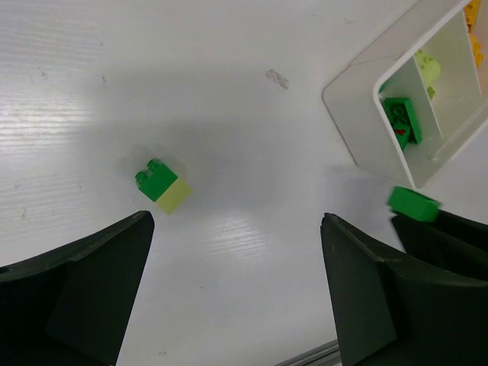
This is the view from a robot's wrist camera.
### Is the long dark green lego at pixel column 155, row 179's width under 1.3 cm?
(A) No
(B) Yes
(A)

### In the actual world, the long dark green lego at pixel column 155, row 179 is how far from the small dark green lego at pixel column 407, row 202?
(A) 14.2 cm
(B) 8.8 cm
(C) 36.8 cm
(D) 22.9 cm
(D)

